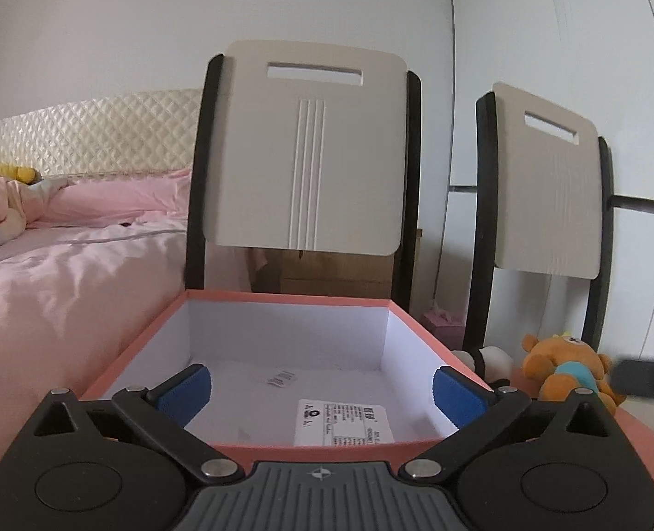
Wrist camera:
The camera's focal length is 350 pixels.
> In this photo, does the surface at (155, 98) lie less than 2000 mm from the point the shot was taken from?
yes
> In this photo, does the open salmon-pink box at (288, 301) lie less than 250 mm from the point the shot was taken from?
no
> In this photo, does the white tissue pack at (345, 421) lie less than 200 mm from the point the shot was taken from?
no
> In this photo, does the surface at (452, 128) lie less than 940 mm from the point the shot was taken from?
no
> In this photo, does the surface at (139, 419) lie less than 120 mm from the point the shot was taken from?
yes
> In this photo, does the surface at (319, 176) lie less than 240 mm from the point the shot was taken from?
no
